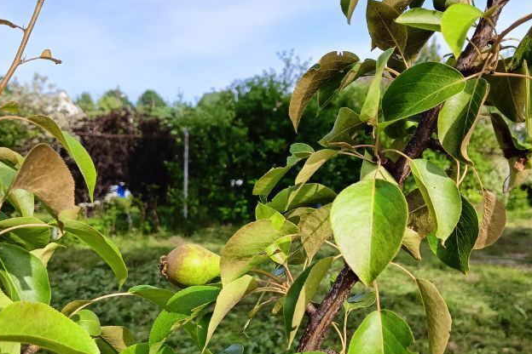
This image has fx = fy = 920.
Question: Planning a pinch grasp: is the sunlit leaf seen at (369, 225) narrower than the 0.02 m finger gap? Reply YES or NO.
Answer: NO.

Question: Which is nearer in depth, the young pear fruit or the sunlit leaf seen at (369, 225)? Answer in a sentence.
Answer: In the comparison between the young pear fruit and the sunlit leaf seen at (369, 225), the closer to the camera is the sunlit leaf.

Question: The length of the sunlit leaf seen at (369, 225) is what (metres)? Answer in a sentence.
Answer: A ruler laid along the sunlit leaf seen at (369, 225) would read about 0.060 m.

